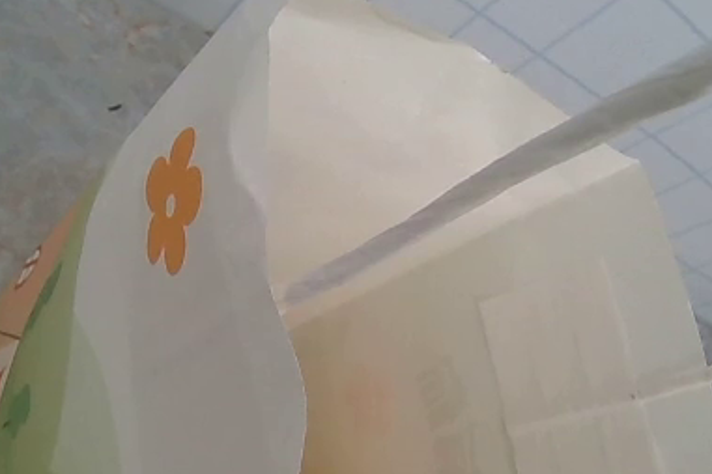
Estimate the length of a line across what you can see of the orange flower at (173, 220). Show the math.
Real size ~ 2.5 cm
Edges: (173, 140), (173, 273)
Size in the image = 273 - 140 = 133 px
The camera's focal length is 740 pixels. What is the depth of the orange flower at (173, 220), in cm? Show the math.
Distance = focal length * real size / size in the image = 740 * 2.5 / 133 = 13.9 cm
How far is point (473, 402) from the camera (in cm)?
21.9
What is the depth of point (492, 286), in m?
0.214
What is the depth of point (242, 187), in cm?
11.5
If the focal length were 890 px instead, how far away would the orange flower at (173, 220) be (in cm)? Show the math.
Distance = focal length * real size / size in the image = 890 * 2.5 / 133 = 16.7 cm
